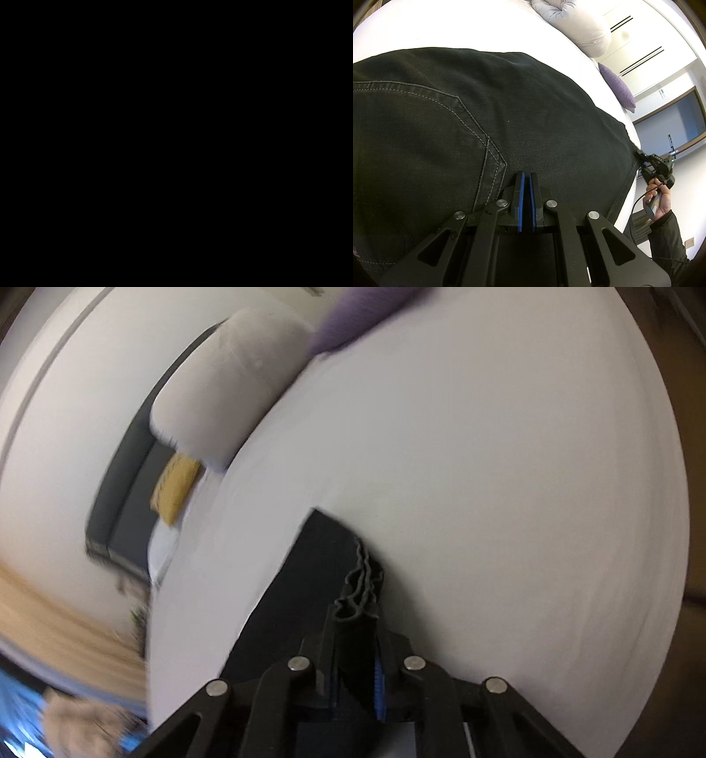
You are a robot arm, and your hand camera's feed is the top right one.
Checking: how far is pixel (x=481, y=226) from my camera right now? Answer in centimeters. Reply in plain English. Looks like 5.4 cm.
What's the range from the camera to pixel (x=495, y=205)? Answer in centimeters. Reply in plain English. The camera is 7.2 cm from pixel (x=495, y=205).
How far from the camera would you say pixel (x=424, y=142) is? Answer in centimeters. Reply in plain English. Around 7.5 cm.
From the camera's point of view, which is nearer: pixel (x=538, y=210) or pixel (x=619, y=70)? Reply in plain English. Pixel (x=538, y=210) is closer to the camera.
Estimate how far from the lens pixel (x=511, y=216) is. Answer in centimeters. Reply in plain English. Approximately 6.7 cm.
